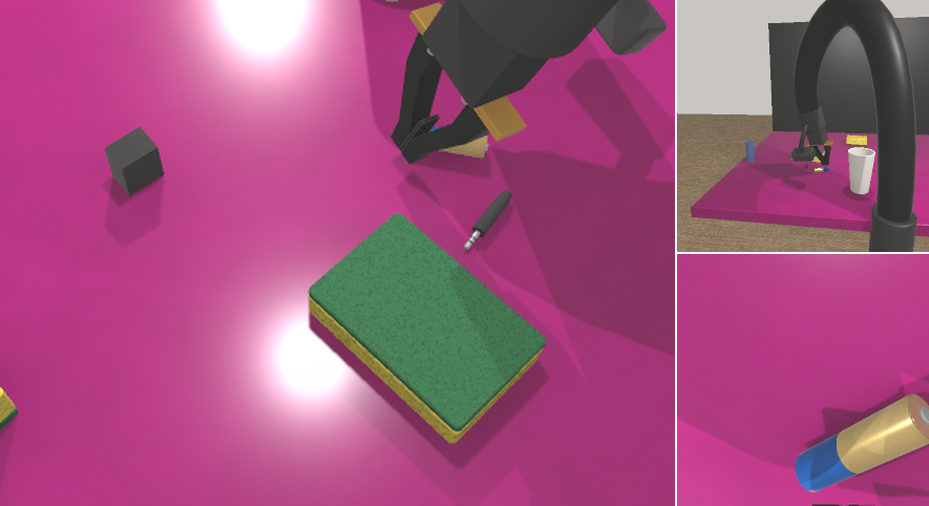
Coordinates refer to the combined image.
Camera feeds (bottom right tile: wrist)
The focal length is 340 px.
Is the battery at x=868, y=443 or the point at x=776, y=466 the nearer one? battery at x=868, y=443
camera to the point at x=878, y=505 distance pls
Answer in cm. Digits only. 14.2
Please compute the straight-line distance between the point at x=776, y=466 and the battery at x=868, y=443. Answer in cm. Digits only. 5.6
